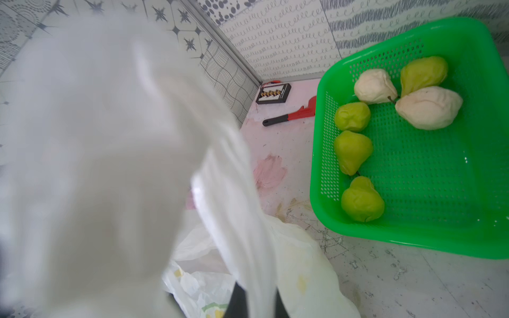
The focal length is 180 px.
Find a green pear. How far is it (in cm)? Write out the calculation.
Position in the image: (363, 204)
Edge pixels: (345, 211), (376, 191)
Apparent size = sqrt((376 - 345)^2 + (211 - 191)^2) = 37 px
Actual size: about 6.4 cm
Depth = focal length * actual size / apparent size = 180 * 6.4 / 37 = 31.1 cm
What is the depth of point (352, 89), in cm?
45.9
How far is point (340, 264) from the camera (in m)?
0.357
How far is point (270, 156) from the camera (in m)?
0.590
